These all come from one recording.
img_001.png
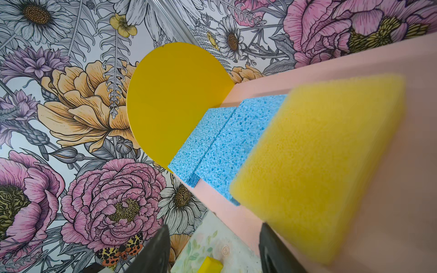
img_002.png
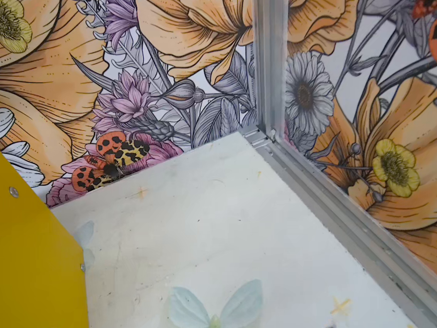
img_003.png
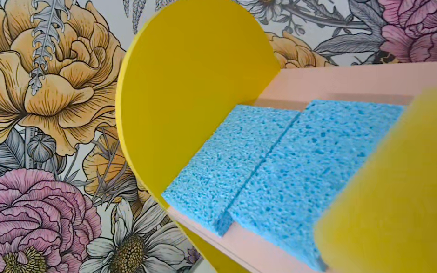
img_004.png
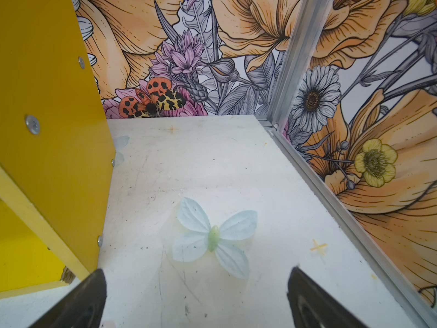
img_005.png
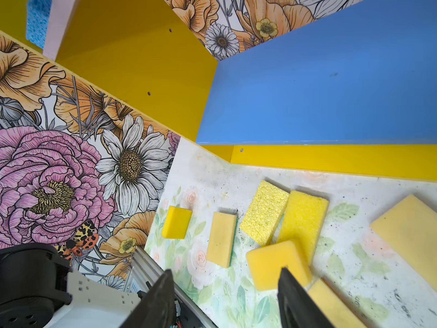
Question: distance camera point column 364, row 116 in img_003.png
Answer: approximately 24.6 cm

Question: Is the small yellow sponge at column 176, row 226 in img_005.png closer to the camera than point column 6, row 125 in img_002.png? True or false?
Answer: false

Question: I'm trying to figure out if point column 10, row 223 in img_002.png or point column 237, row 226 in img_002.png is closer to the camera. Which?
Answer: point column 10, row 223 in img_002.png

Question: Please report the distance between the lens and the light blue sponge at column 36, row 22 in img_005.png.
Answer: approximately 21.5 cm

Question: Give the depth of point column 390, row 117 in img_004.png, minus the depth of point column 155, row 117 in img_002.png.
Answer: -16.5 cm

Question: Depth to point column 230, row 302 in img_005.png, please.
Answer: approximately 40.2 cm

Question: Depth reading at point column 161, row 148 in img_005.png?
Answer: approximately 75.8 cm

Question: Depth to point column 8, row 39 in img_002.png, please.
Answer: approximately 31.8 cm

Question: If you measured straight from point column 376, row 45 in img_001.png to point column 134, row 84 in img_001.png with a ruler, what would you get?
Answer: approximately 41.1 cm

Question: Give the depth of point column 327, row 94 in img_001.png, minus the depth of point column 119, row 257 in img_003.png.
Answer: -56.0 cm

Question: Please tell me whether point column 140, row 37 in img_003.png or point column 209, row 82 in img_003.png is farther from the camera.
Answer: point column 209, row 82 in img_003.png

